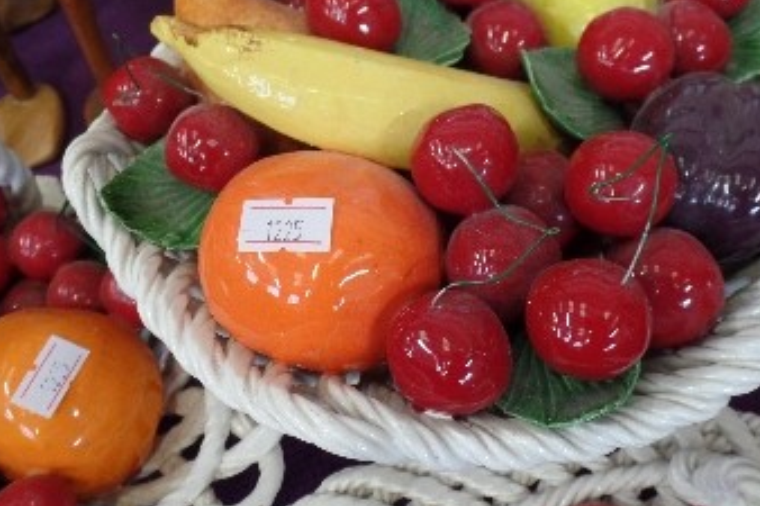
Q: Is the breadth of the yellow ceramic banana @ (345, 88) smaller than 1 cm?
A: no
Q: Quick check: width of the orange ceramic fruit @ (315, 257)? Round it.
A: 6 cm
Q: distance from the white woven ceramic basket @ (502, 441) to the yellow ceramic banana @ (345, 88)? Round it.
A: 10 cm
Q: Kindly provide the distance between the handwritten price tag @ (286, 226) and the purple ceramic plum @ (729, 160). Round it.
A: 11 cm
